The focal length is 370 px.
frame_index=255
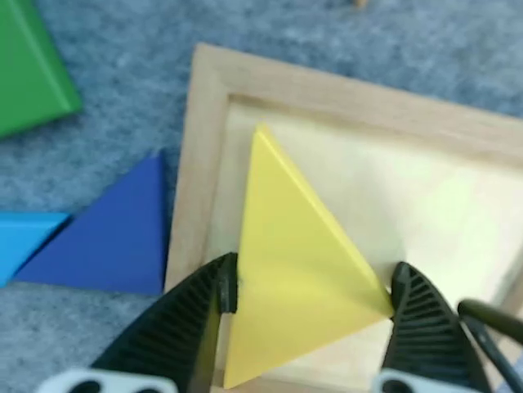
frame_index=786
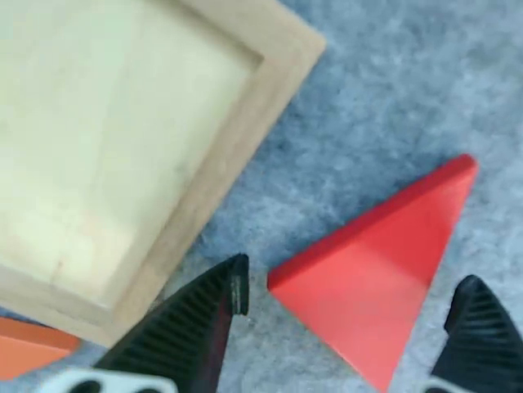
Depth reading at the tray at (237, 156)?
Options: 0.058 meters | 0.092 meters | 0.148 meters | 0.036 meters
0.092 meters
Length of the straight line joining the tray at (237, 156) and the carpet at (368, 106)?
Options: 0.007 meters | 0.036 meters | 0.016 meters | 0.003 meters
0.036 meters
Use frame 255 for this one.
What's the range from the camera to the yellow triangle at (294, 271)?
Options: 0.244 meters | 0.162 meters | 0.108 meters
0.108 meters
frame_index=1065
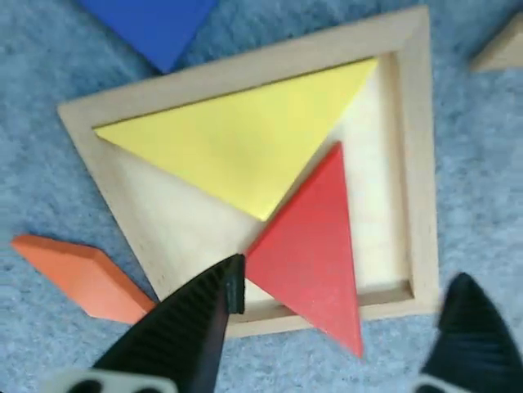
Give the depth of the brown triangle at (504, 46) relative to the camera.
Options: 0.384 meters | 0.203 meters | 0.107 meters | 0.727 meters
0.107 meters
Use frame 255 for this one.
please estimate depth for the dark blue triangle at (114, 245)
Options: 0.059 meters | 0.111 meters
0.111 meters
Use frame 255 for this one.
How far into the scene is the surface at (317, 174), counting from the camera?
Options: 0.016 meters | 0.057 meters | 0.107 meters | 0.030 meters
0.107 meters
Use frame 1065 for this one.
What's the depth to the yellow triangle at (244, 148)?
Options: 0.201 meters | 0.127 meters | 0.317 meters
0.127 meters
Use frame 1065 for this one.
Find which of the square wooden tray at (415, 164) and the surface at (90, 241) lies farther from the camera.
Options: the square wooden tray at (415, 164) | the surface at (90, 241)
the surface at (90, 241)
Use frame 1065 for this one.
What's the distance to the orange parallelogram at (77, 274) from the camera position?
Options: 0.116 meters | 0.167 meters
0.167 meters
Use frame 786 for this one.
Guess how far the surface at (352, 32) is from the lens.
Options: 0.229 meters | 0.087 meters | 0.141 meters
0.087 meters
